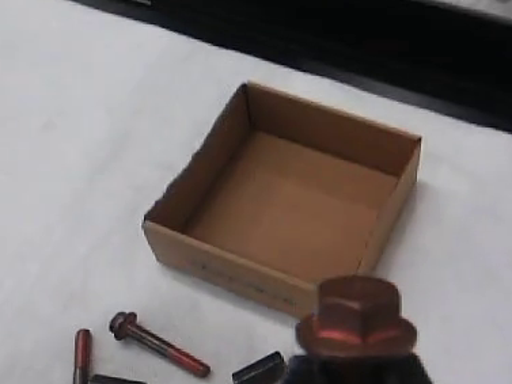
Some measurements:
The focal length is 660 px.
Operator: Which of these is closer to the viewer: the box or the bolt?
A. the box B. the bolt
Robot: B
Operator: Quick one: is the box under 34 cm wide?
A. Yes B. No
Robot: A
